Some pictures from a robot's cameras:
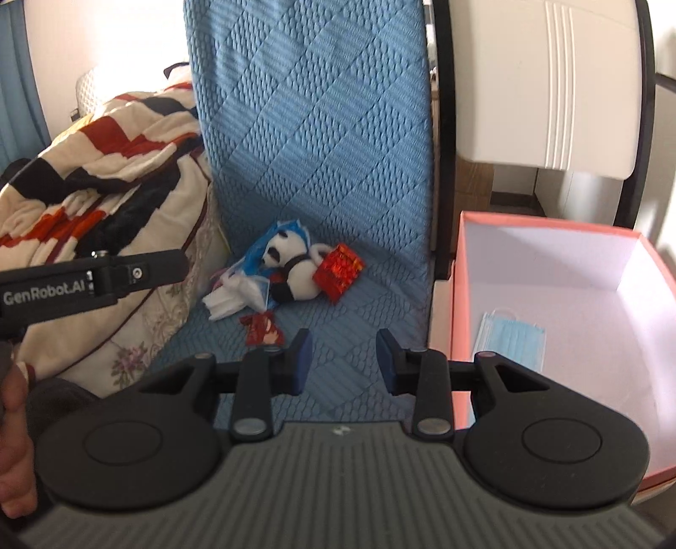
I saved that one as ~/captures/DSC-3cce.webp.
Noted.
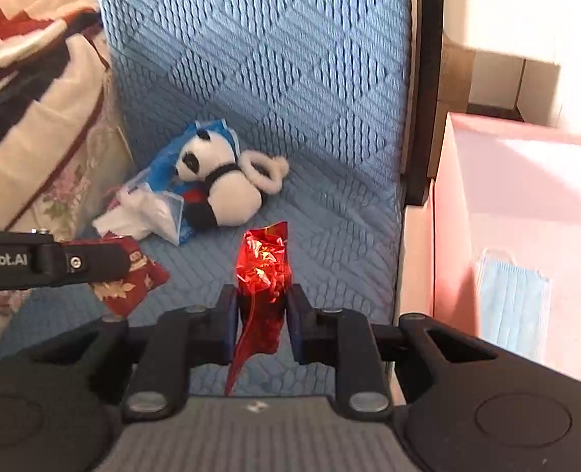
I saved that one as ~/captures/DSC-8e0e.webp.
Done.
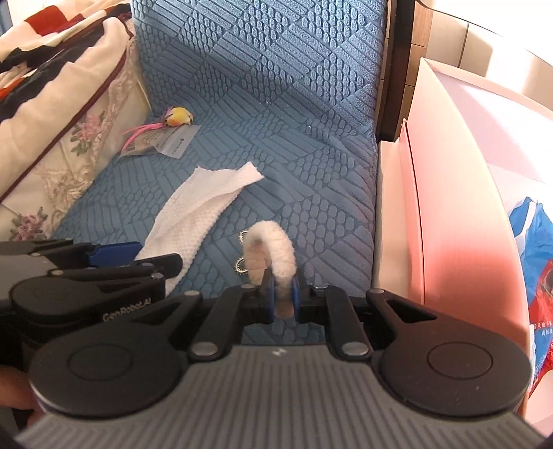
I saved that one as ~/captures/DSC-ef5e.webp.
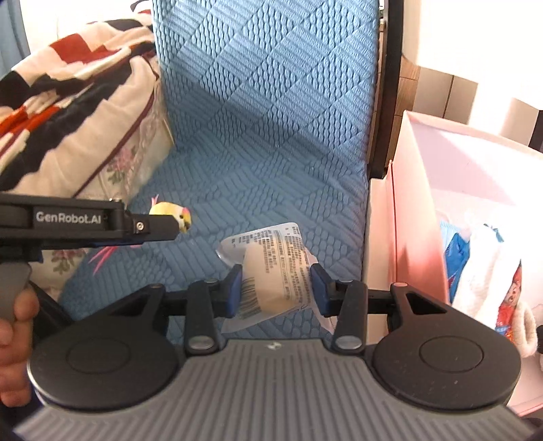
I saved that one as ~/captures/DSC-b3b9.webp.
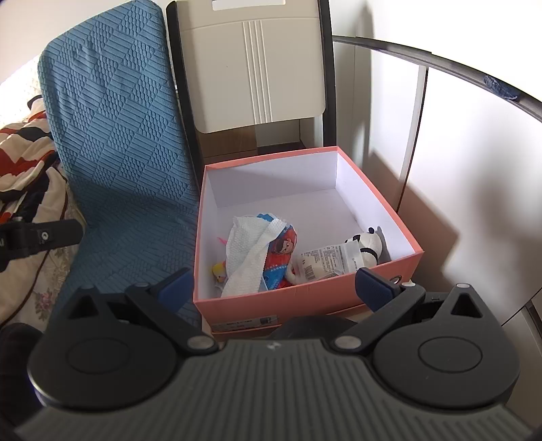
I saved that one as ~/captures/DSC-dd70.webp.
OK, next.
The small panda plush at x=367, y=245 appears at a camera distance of 39.9 centimetres.
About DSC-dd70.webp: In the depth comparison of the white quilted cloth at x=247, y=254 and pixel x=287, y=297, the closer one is pixel x=287, y=297.
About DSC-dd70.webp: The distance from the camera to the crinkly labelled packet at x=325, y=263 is 38.2 centimetres.
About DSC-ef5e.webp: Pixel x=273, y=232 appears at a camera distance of 13.6 centimetres.
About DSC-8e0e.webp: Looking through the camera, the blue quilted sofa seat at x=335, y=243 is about 38.9 centimetres away.
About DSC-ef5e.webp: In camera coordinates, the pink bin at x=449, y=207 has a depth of 13.7 centimetres.
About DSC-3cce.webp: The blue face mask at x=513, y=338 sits 35.3 centimetres from the camera.
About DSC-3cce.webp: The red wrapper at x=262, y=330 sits 39.7 centimetres from the camera.
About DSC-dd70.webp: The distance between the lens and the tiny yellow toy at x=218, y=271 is 41.2 centimetres.
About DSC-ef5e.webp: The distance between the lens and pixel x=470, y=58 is 74.4 centimetres.
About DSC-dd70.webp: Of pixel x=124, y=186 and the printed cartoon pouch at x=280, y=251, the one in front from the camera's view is the printed cartoon pouch at x=280, y=251.
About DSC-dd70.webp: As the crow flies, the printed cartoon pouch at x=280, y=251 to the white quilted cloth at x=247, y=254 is 5.8 centimetres.
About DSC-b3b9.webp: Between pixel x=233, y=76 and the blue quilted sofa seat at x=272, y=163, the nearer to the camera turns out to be pixel x=233, y=76.
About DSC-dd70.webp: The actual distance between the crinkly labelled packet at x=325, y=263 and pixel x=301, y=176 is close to 26.3 centimetres.
